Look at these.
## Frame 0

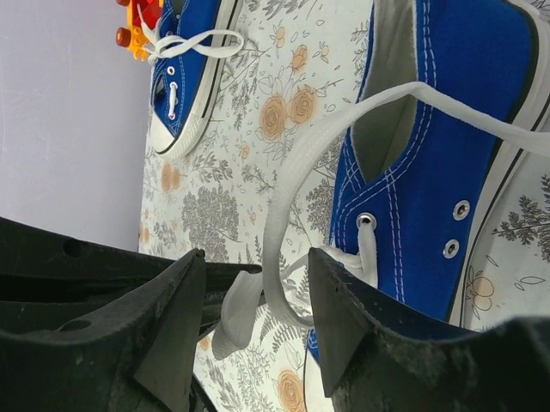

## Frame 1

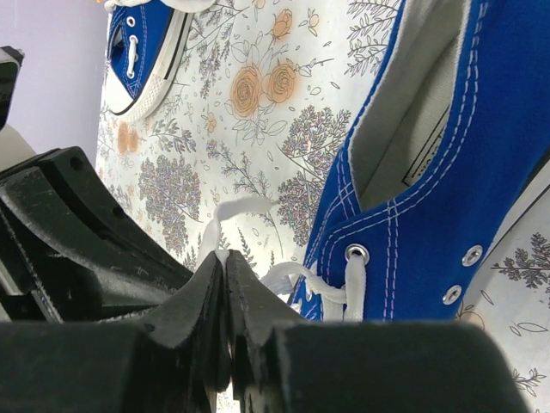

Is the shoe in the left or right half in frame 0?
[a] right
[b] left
[a]
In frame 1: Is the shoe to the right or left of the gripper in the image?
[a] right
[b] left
[b]
